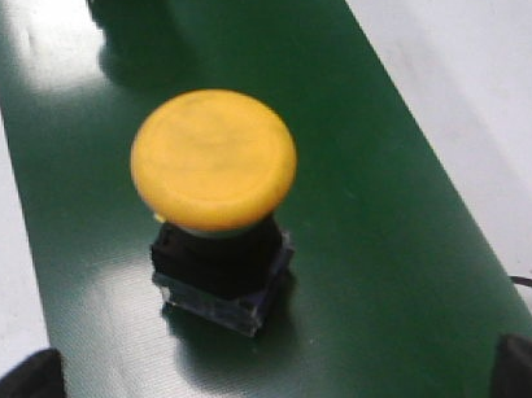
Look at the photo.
lateral offset of the yellow button located at (216,200) from the gripper fingers?

0.016 m left

For alignment with the yellow button located at (216,200), how much vertical motion in the tool frame does the gripper need?

0.027 m up

please estimate depth for the yellow button located at (216,200)

approximately 0.135 m

